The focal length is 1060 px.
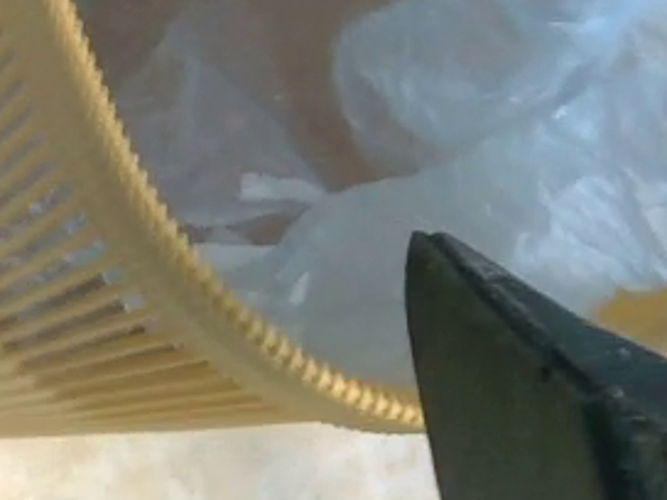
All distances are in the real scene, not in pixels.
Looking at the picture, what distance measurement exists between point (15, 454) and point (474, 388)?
1.203ft

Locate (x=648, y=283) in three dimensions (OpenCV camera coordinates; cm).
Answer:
(7.4, 0.7, 27.5)

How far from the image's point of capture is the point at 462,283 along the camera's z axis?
5.15 inches

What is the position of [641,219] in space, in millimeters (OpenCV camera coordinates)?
(73, -8, 274)

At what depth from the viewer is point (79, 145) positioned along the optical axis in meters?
0.172

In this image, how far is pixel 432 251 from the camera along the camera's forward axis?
14.3 centimetres

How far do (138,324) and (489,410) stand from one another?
9.1cm

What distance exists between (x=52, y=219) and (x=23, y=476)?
11.36 inches

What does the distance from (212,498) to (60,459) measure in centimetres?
7.9

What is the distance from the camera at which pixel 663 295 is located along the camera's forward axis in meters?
0.278

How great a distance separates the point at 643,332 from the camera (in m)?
0.271

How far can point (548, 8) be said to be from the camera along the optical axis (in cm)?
23.2

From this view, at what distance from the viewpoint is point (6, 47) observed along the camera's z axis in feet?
0.604

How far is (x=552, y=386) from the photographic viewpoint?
0.101 metres

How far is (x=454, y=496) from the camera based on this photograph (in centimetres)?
13.3

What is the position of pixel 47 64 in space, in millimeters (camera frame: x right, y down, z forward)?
(-48, -31, 171)

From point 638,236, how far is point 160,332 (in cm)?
13.3
